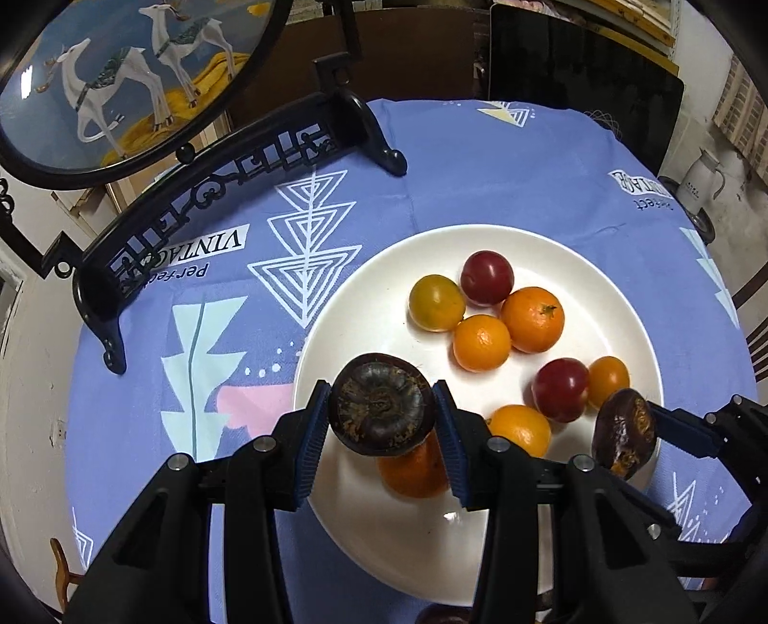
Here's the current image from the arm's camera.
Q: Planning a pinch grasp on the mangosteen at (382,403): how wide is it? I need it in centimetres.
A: 4.0 centimetres
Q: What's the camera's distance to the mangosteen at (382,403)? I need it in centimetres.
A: 10.3 centimetres
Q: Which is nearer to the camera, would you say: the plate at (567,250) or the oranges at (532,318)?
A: the oranges
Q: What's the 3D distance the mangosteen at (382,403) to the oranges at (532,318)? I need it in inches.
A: 4.5 inches
